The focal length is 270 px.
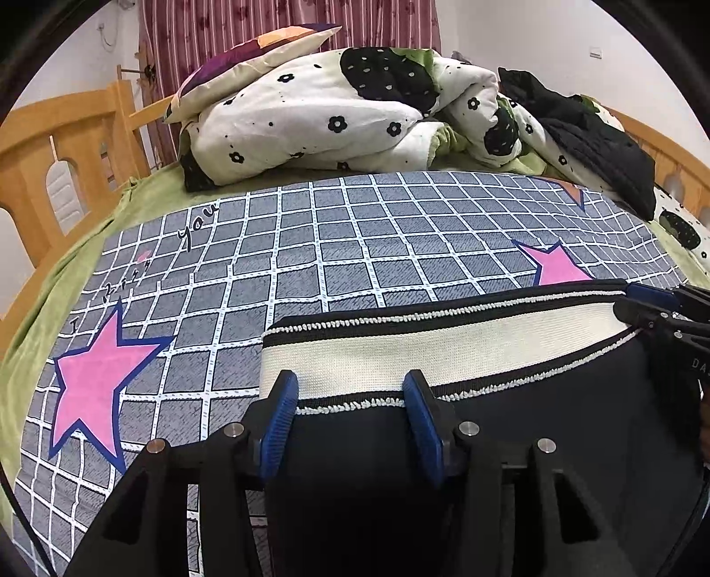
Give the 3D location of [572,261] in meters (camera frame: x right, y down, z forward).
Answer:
(0.255, -0.055, 0.234)

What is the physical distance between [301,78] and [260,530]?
49.8 cm

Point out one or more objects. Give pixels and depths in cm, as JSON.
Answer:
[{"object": "black pants", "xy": [510, 426], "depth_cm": 10.3}, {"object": "checked bedsheet", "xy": [355, 249], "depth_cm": 25.0}]

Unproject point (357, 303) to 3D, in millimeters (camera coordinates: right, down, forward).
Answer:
(6, -4, 204)

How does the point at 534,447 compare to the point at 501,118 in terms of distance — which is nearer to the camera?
the point at 534,447

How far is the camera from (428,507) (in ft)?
0.270

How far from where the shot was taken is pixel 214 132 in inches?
12.98

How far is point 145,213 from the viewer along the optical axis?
16.28 inches

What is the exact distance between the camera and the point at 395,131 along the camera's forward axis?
35.3cm

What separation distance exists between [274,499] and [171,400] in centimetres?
11.0

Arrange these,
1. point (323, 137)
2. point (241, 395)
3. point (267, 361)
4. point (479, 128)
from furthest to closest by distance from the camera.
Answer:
point (479, 128) → point (323, 137) → point (241, 395) → point (267, 361)

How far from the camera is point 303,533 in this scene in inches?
2.99

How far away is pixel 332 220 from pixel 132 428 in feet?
0.899

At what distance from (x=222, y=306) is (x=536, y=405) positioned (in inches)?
8.91

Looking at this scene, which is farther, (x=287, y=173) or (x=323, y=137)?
(x=287, y=173)

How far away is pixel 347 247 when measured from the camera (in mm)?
253

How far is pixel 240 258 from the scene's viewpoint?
0.827 ft

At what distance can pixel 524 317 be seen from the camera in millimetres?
137
